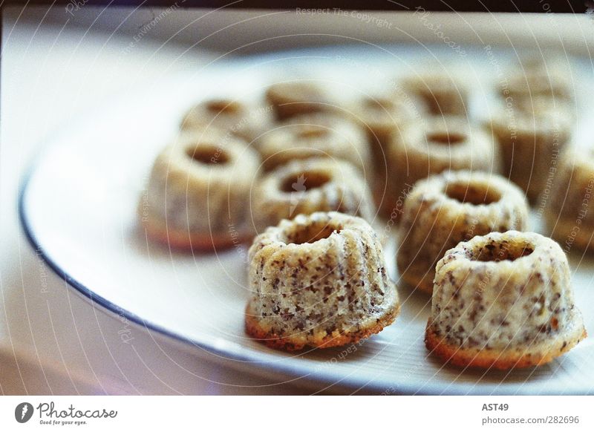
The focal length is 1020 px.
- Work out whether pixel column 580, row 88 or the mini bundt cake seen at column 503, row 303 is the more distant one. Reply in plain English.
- My answer is pixel column 580, row 88.
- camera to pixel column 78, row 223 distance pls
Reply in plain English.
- It's roughly 14.4 inches from the lens.
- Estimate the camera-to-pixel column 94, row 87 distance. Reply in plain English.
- Looks like 15.9 inches.
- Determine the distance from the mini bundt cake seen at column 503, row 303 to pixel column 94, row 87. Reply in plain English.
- Around 7.8 inches.
